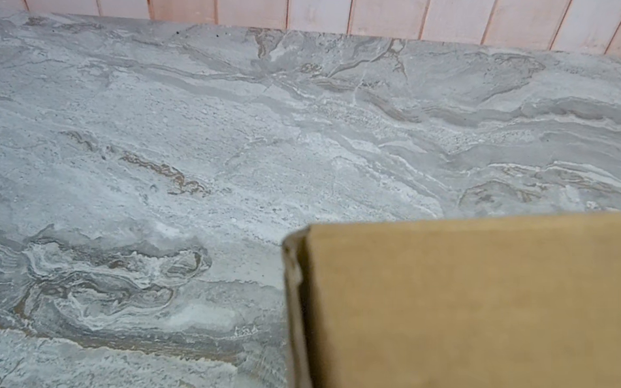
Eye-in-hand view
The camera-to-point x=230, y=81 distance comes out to 15.6 in.
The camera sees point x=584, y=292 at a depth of 2.3 in.
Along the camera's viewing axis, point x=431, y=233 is 2.6 in out.
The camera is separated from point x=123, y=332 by 8.6 in.
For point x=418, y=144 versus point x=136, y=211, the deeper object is point x=418, y=144.
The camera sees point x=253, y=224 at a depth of 11.0 in.
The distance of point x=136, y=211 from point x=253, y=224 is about 2.9 in.
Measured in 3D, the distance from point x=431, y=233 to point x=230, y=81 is 13.9 in.
